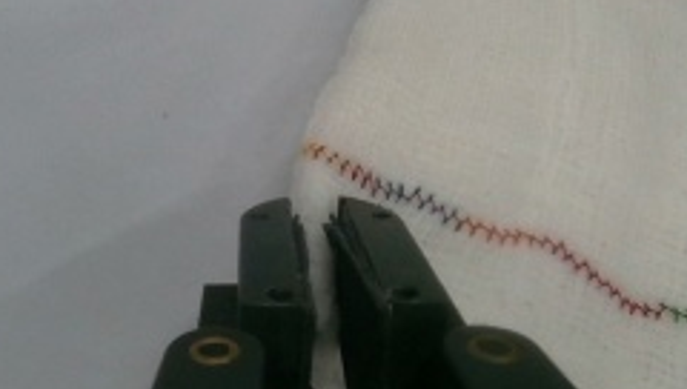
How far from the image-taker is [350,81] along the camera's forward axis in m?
0.11

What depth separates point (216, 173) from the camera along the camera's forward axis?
4.92 inches

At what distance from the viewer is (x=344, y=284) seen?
0.09m

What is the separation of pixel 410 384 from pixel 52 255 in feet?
0.23

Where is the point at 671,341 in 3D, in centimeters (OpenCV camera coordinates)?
(5.3, 2.5, 11.1)

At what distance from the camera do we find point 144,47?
13.5 cm

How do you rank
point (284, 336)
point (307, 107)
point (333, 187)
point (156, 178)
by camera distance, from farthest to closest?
point (307, 107) > point (156, 178) > point (333, 187) > point (284, 336)

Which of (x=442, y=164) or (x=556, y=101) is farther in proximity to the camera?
(x=556, y=101)

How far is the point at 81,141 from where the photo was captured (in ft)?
0.39

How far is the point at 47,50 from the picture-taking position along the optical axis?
0.13m

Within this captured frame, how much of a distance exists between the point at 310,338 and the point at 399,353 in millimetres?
11

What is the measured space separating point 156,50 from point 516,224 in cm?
8.4

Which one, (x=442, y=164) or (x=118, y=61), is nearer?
(x=442, y=164)

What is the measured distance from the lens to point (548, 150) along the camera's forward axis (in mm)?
122

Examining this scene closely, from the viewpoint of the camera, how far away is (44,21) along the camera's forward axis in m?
0.13

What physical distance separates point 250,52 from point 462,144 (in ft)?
0.19

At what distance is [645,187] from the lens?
12.9 centimetres

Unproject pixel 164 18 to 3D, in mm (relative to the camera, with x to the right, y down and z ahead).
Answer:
(-42, -41, 140)

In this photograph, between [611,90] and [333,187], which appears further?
[611,90]

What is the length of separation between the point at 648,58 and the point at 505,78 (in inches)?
1.95

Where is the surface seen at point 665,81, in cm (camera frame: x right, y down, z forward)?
(7.3, -2.6, 15.7)

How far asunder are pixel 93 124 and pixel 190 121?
0.79 inches

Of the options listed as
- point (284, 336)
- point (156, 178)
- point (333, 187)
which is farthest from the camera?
point (156, 178)
